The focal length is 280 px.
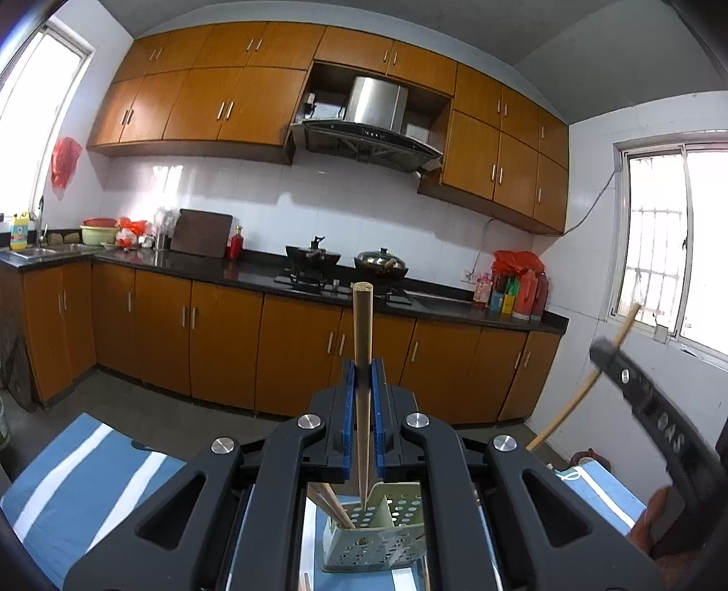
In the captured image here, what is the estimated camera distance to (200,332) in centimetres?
122.8

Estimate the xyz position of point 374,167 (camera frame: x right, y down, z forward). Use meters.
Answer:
(0.080, -0.872, 1.773)

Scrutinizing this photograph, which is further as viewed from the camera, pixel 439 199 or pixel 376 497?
pixel 439 199

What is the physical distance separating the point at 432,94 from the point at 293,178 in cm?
107.4

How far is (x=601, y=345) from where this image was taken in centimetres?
13.7

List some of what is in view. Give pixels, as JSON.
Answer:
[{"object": "green perforated utensil holder", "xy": [378, 541]}]

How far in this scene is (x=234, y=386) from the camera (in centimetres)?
131.6

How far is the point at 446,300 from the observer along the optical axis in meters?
1.879

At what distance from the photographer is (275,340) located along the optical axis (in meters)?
1.302

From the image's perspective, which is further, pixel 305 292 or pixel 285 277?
pixel 285 277

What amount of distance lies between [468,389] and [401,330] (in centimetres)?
61.4

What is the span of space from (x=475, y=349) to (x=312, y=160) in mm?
1565

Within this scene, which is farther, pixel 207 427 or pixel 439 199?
pixel 439 199

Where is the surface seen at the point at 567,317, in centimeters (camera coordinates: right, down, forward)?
(145.0, 15.7, 160.9)

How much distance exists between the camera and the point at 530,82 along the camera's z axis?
1418 mm

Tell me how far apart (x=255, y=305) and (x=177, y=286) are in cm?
42.5

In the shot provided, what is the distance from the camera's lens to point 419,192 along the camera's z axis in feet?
6.044

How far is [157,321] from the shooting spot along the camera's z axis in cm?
117.4
